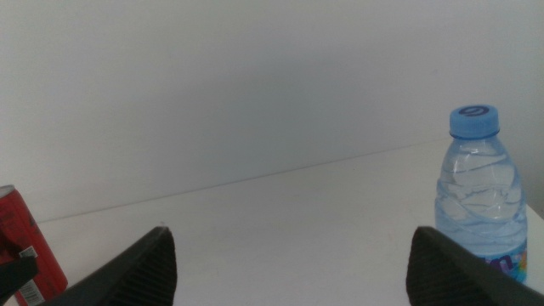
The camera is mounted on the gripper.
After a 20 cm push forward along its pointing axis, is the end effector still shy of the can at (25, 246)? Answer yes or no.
yes
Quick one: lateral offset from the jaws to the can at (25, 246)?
0.269 m to the left
